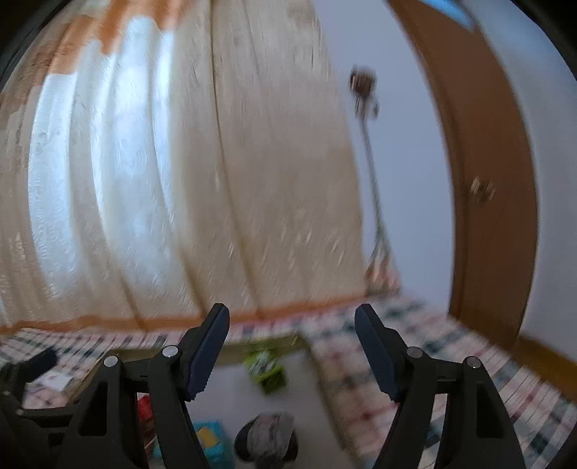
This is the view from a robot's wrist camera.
[request] Tell me the distance from the camera to pixel (265, 258).
A: 72.1 centimetres
B: 8.5 centimetres
C: 17.3 centimetres
D: 35.4 centimetres
[reply] D: 35.4 centimetres
[request] How far from the camera would you say pixel (132, 312) is?
A: 18.5 centimetres
B: 34.8 centimetres
[reply] B: 34.8 centimetres
[request] Taking depth into account, what's the distance between pixel (118, 181) and pixel (162, 294)?
A: 21.7 centimetres
B: 12.7 centimetres
[reply] A: 21.7 centimetres
[request] Is pixel (118, 181) more distant from the camera than 52 centimetres?
A: Yes
B: No
[reply] B: No
[request] How far does the camera sit from pixel (251, 282)?
A: 78.5 centimetres
B: 36.4 centimetres
[reply] B: 36.4 centimetres
[request] How much distance separates the camera from pixel (162, 294)?
A: 34.3 centimetres
B: 60.0 centimetres
[reply] A: 34.3 centimetres
[request] Say the depth of pixel (254, 244).
A: 55.7 centimetres
B: 34.5 centimetres
C: 90.0 centimetres
[reply] B: 34.5 centimetres
[request] Can you measure pixel (254, 244) to pixel (251, 282)?
A: 2.7 centimetres
B: 4.2 centimetres
C: 6.6 centimetres
D: 1.7 centimetres
[reply] C: 6.6 centimetres
